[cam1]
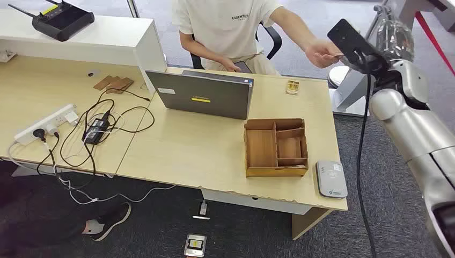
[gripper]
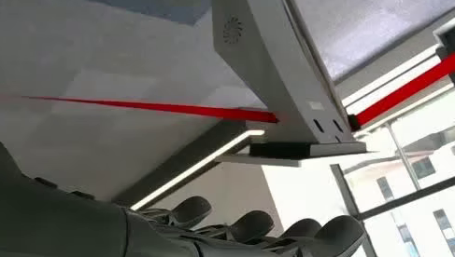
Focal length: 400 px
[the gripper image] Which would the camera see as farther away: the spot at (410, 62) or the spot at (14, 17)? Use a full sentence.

Comparing the spot at (14, 17) and the spot at (410, 62), the more distant object is the spot at (410, 62).

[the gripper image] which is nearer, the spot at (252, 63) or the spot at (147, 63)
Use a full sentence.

From the camera's viewpoint, the closer of the spot at (252, 63) and the spot at (147, 63) is the spot at (252, 63).

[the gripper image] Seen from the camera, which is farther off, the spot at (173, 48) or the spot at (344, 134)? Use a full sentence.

Of the spot at (173, 48) and the spot at (344, 134), the one sitting further away is the spot at (173, 48).

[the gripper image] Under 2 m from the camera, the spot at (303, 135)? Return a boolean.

true

